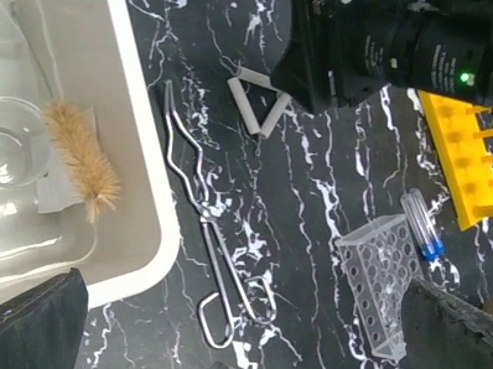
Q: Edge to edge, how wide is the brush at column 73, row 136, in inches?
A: 0.9 inches, roughly.
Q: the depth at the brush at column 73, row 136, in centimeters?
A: About 32.6 centimeters from the camera.
